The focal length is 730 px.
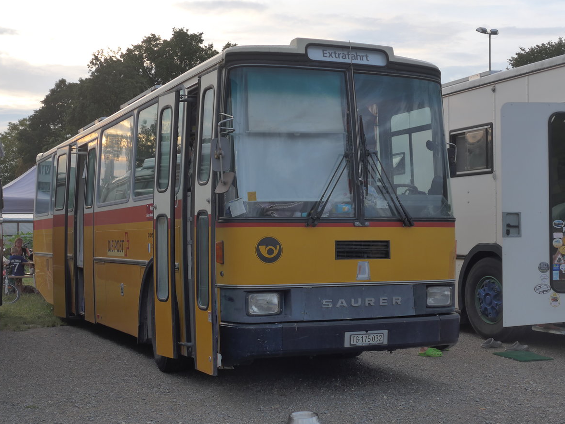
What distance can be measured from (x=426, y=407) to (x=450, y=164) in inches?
91.3

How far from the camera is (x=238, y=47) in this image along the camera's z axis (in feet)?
20.7

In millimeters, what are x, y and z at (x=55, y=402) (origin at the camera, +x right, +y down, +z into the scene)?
(-2001, 1676, 6458)

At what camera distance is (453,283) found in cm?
682

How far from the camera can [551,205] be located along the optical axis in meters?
8.21

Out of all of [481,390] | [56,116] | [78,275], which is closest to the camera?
[481,390]

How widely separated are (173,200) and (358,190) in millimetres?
1879

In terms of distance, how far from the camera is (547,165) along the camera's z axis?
27.0ft

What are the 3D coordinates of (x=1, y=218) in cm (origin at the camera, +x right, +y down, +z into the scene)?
(-469, 10, 1220)

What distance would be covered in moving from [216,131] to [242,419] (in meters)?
2.38

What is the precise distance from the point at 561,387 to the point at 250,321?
3063mm

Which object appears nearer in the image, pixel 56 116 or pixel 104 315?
pixel 104 315

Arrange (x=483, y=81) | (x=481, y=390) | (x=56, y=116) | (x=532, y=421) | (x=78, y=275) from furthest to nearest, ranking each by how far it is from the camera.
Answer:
(x=56, y=116), (x=78, y=275), (x=483, y=81), (x=481, y=390), (x=532, y=421)

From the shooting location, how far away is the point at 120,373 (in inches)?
305

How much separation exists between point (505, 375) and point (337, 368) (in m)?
1.71

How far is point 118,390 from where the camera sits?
6.90 meters

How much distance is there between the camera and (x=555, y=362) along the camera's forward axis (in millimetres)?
8164

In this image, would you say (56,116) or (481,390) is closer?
(481,390)

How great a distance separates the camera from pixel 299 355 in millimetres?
6190

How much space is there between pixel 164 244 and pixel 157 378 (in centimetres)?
137

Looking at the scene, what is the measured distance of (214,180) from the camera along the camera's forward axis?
625 centimetres

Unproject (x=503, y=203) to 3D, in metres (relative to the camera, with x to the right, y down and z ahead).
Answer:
(2.40, -0.10, 7.95)

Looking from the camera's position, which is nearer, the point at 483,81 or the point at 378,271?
the point at 378,271
